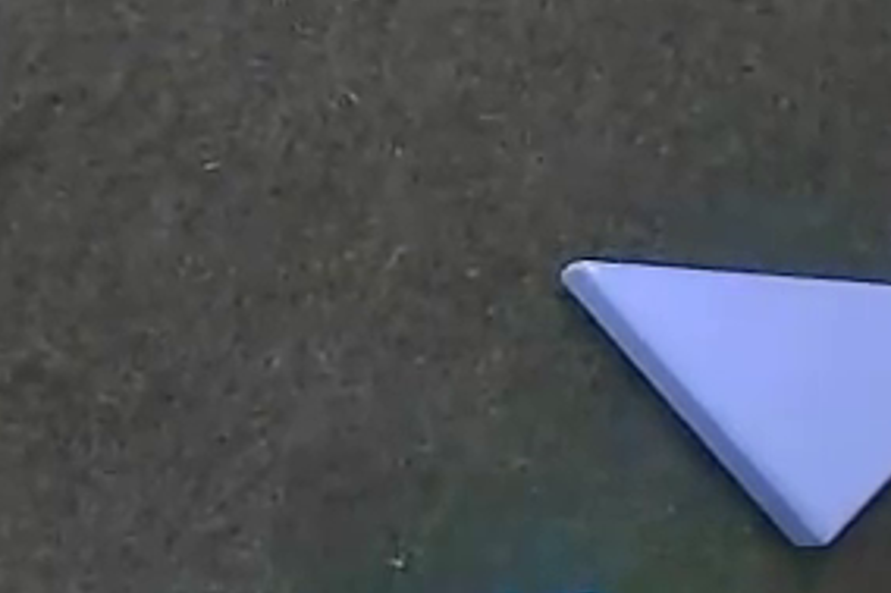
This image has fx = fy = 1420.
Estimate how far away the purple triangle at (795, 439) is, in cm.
17.8
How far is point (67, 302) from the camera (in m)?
0.17
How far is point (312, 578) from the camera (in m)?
0.17
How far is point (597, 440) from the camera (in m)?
0.18
